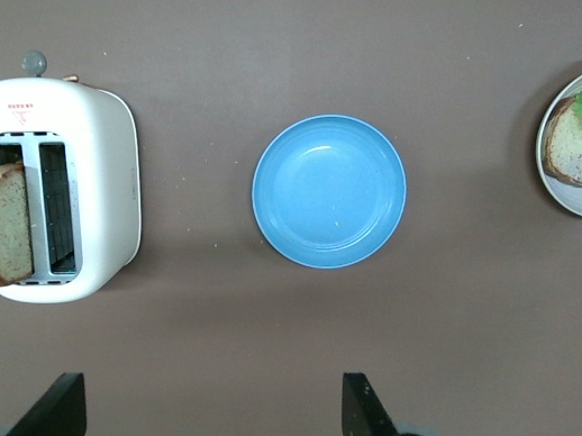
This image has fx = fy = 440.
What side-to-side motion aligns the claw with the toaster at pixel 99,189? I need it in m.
0.131m to the left, roughly.
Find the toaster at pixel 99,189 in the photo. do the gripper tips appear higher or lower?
The gripper tips are lower in the photo.
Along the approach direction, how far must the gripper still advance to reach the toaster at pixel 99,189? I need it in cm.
The toaster at pixel 99,189: 26.8cm.
